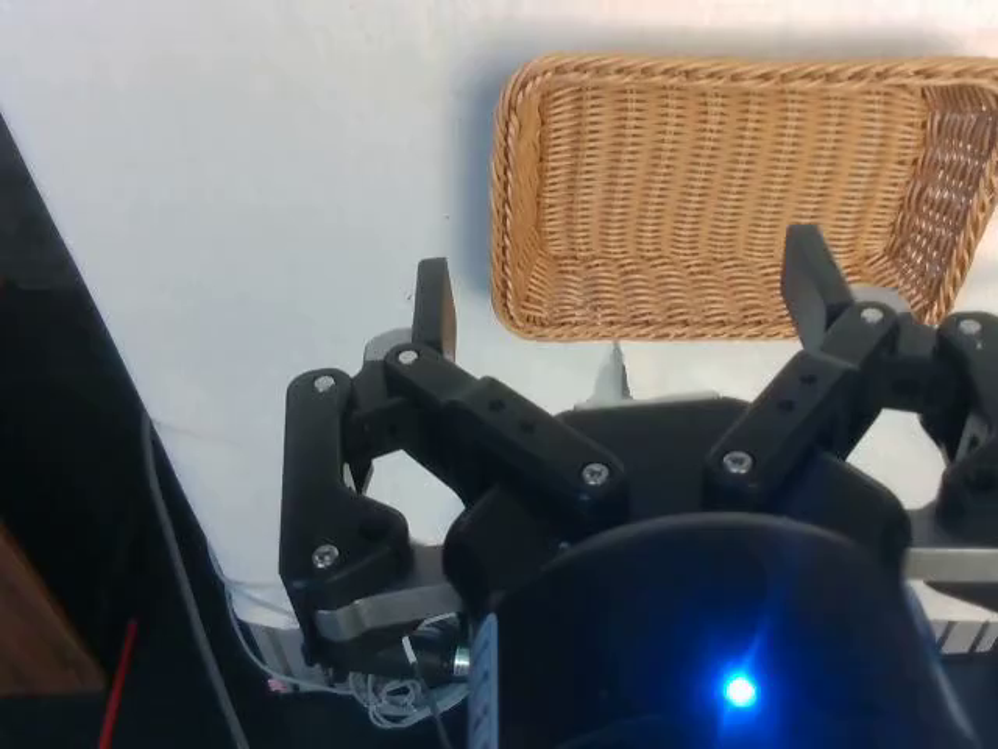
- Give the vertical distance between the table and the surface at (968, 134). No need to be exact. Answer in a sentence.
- Its height is 27 mm.
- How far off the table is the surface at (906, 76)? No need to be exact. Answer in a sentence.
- It's 54 mm up.
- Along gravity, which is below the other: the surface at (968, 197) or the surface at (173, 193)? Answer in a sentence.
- The surface at (173, 193) is lower.
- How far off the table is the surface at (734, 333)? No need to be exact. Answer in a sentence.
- Its height is 62 mm.
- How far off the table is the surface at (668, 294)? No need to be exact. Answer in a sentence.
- It's 35 mm up.
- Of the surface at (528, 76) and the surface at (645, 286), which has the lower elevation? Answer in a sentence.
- It's the surface at (645, 286).
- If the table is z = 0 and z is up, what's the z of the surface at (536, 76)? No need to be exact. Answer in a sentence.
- It's 61 mm up.
